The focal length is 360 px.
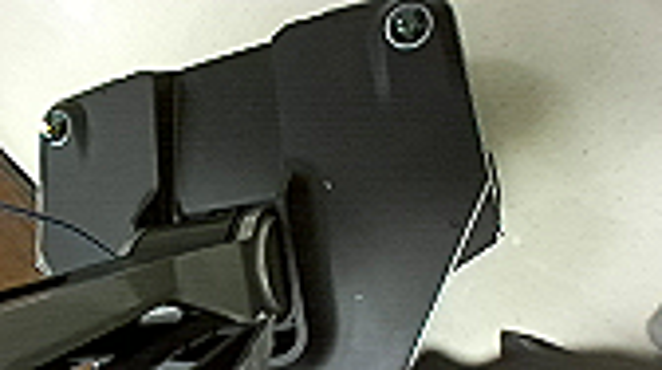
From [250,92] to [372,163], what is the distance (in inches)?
8.62

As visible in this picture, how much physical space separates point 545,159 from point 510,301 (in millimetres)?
265

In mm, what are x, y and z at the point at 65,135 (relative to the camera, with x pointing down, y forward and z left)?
(-75, 538, 407)

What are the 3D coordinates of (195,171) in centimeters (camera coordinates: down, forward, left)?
(-2.0, 51.4, 19.9)

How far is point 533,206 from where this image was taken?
641 mm

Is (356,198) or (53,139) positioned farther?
(53,139)

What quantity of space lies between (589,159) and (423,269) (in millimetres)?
439

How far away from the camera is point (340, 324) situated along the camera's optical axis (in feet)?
1.295

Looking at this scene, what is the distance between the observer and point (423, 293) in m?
0.383

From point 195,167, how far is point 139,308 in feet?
1.026

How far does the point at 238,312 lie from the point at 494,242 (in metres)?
0.296

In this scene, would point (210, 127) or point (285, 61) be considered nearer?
point (285, 61)

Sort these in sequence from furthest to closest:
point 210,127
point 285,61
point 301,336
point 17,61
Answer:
point 17,61 > point 210,127 > point 285,61 > point 301,336

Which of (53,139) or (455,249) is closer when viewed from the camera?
(455,249)

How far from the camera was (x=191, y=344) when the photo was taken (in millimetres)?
277

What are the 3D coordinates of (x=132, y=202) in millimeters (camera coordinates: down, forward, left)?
(25, 497, 281)

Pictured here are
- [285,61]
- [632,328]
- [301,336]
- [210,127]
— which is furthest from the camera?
[632,328]

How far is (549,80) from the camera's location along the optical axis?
61.0cm

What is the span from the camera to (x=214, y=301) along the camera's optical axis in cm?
30.1

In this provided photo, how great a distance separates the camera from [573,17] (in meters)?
0.615

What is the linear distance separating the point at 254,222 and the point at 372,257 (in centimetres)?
13.7

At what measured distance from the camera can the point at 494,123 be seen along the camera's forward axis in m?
0.639

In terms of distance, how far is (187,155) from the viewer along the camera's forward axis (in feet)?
1.717
